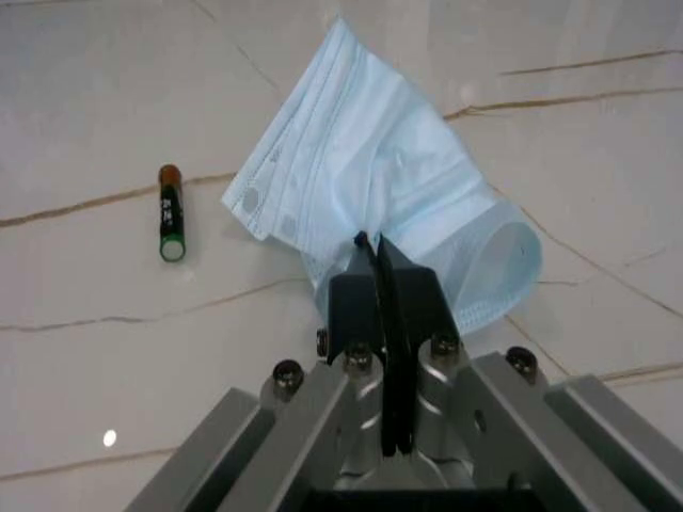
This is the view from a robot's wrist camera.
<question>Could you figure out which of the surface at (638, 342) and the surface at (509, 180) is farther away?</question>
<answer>the surface at (509, 180)</answer>
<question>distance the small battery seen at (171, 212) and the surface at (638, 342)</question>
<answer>0.165m</answer>
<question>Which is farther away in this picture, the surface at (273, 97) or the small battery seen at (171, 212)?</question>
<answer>the surface at (273, 97)</answer>
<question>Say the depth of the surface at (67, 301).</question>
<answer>0.129m</answer>
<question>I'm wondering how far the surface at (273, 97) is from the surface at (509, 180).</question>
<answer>0.131m</answer>
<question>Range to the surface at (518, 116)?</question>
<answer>0.167m</answer>
